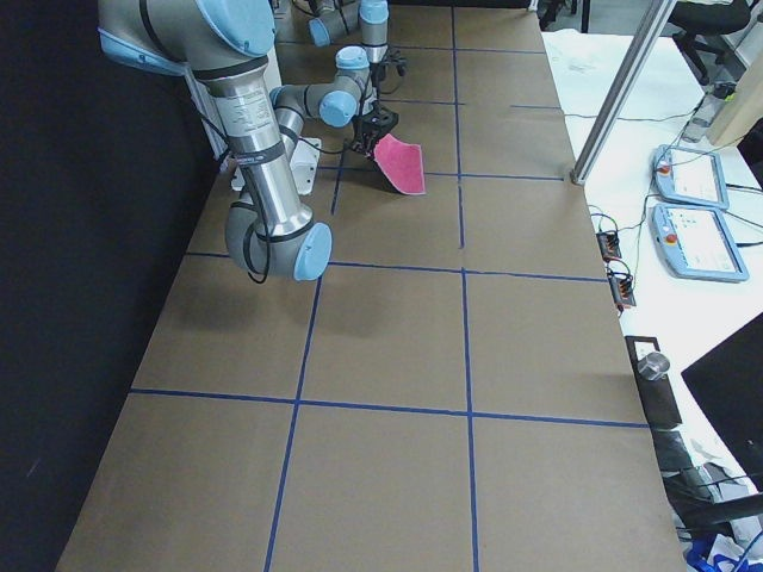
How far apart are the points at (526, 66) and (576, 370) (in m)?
1.38
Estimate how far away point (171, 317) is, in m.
1.15
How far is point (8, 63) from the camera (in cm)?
71.4
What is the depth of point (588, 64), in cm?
203.8
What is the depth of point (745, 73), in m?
1.56
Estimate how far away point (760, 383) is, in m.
0.81
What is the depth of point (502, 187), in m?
1.43
